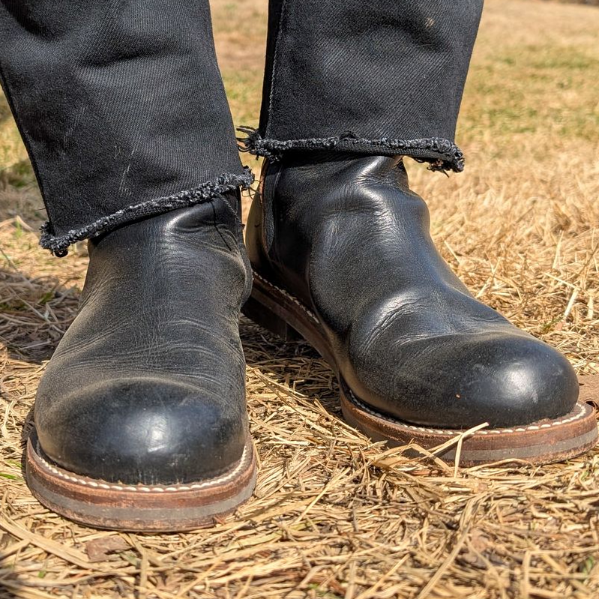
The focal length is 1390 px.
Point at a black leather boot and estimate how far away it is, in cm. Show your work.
Pixel: (402, 318)
Edges: (261, 184), (567, 456)
Size in pixels = sqrt((567 - 261)^2 + (456 - 184)^2) = 409 px
Real size ≈ 21.0 cm
Depth = focal length * real size / size in pixels = 1390 * 21.0 / 409 = 71.4 cm
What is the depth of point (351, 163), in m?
0.767
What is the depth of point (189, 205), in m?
0.725
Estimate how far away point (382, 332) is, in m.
0.700
